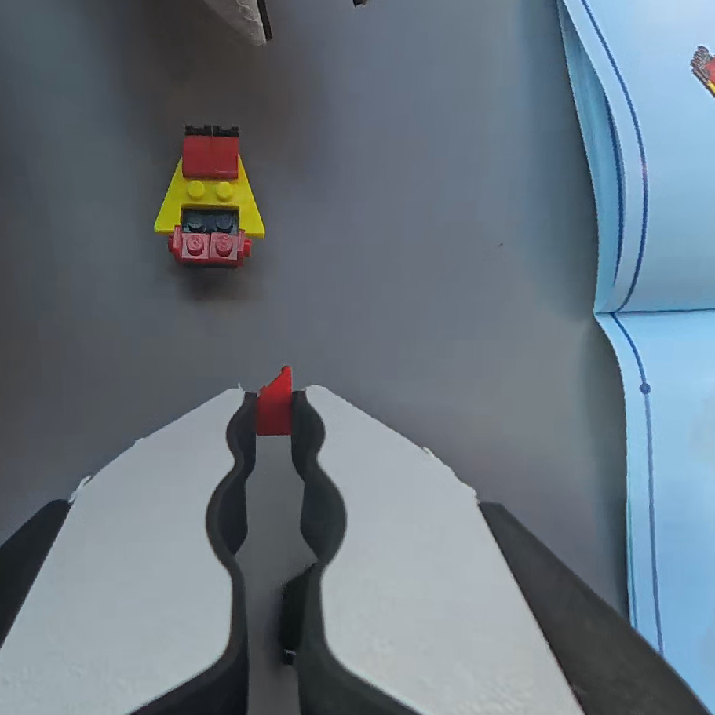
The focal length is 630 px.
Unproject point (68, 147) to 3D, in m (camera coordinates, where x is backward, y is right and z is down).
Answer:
(-0.197, -0.092, -0.064)

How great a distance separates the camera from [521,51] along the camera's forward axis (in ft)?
0.77

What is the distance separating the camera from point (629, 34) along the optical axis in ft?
0.73

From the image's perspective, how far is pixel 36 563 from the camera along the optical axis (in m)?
0.07

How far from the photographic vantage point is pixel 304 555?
179 mm

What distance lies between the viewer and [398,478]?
0.327 ft

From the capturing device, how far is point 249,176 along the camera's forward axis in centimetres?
20.6

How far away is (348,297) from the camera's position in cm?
20.2

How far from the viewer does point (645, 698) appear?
0.07m

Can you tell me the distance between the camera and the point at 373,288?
0.672 feet
